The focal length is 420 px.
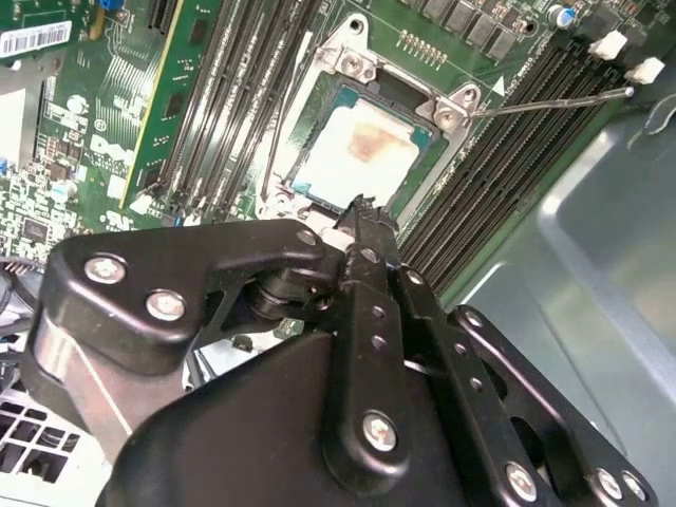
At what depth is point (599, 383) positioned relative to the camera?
145 millimetres

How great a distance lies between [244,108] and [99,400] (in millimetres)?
145

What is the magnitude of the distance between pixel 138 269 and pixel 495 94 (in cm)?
16.4

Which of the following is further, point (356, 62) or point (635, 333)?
point (356, 62)

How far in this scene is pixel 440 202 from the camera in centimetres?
20.7

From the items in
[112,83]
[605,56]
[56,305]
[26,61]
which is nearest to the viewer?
[56,305]

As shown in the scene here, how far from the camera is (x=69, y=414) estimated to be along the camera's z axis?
0.074 metres

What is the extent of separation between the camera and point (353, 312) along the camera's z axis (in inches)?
3.46

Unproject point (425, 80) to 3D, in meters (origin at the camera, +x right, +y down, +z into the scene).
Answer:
(0.038, -0.072, 0.176)

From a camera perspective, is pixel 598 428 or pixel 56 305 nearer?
pixel 56 305

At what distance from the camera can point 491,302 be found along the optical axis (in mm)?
215

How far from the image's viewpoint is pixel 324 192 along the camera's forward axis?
198 millimetres

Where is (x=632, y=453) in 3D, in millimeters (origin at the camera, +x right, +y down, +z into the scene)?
(91, 62, 128)

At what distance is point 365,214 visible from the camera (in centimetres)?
15.4

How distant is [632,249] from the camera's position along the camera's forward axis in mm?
157

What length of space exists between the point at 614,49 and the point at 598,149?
0.166ft

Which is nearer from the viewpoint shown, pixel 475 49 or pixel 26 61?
pixel 26 61

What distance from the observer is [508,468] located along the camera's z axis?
0.067 metres

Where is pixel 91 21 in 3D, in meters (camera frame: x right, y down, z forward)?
(-0.089, -0.084, 0.150)

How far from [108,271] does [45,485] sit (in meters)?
0.219

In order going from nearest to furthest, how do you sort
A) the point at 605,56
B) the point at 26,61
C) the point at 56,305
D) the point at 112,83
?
the point at 56,305 < the point at 26,61 < the point at 605,56 < the point at 112,83

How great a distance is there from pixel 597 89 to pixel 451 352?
5.90 inches

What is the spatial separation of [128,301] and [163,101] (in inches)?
4.49
